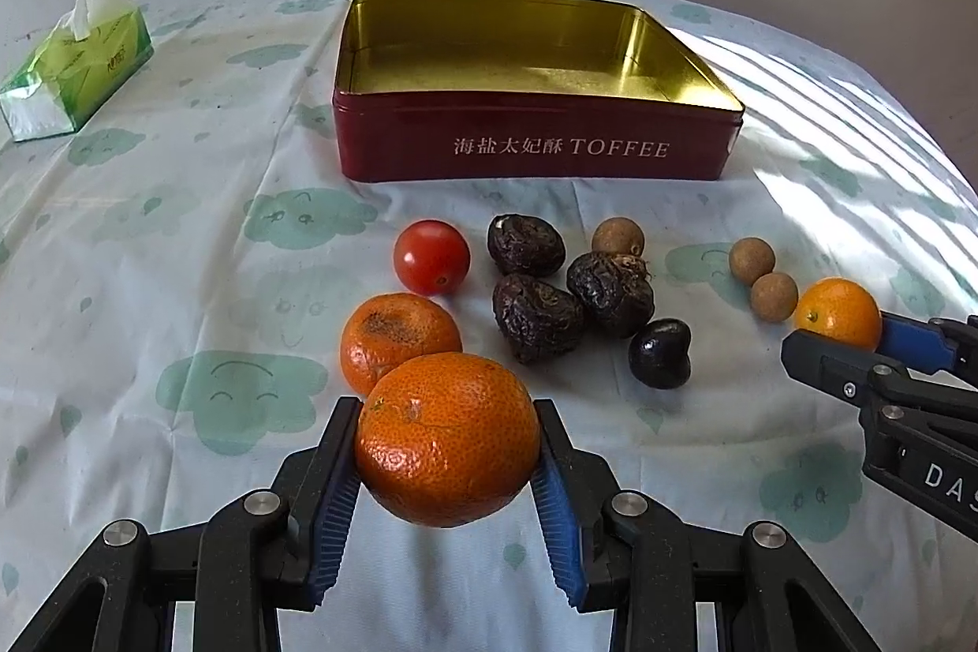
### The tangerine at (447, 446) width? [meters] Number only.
0.039

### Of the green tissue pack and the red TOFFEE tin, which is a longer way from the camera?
green tissue pack

